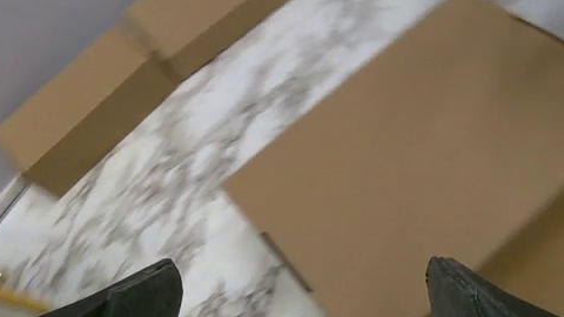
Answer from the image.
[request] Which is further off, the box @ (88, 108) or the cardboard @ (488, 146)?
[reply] box
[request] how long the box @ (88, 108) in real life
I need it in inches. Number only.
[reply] 6.9
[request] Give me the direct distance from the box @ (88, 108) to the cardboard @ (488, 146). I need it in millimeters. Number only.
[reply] 390
